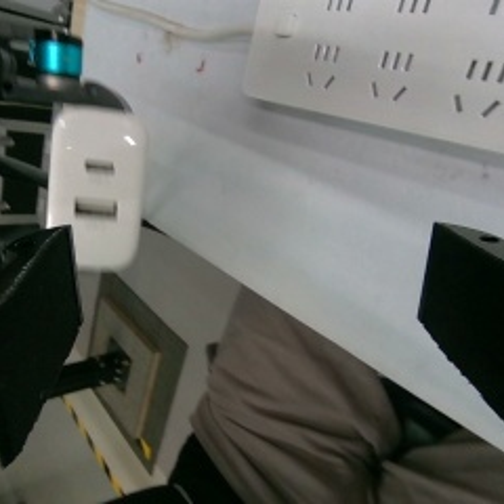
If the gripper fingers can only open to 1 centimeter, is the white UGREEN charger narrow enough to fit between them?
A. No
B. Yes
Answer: A. No
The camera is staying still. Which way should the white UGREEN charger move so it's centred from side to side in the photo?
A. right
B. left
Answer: A. right
